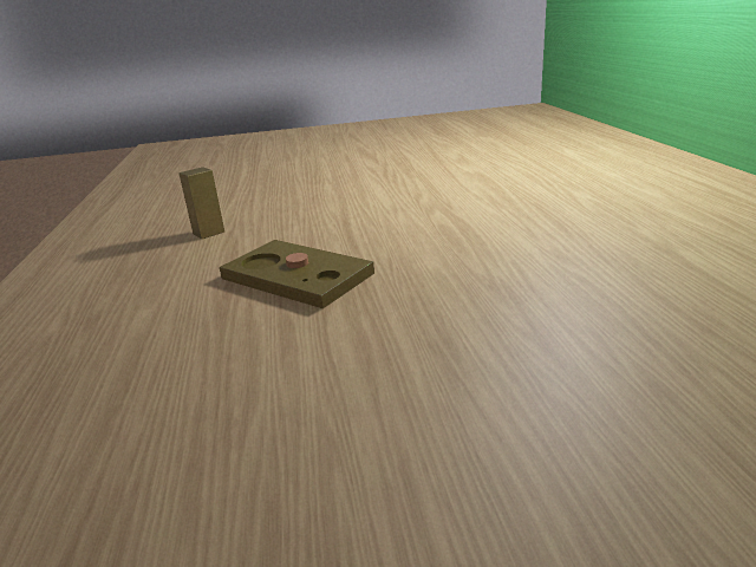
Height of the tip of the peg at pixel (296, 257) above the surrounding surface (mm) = 8
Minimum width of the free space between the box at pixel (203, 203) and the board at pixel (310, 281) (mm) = 112
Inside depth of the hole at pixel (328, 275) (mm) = 6
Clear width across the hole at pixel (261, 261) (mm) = 43
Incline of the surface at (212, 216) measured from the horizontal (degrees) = 90
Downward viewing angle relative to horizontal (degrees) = 27
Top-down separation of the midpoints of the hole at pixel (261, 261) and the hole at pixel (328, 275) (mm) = 93
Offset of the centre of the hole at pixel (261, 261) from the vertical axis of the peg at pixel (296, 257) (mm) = 45
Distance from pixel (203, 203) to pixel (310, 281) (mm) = 244
